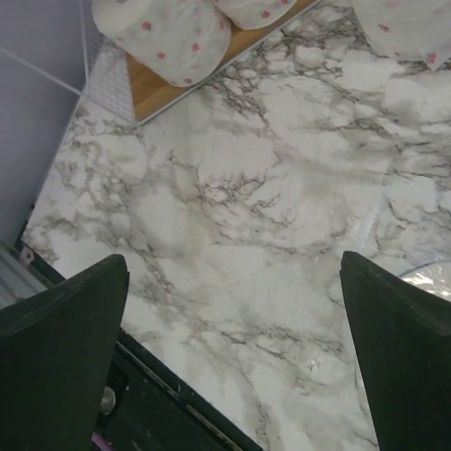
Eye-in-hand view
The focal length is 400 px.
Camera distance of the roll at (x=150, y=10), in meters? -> 0.381 m
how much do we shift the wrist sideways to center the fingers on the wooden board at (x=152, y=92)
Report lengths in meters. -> left: 0.117 m
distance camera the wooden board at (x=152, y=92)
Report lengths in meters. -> 0.518 m
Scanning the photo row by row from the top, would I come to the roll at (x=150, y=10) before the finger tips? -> yes
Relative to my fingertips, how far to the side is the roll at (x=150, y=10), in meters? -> left: 0.087 m
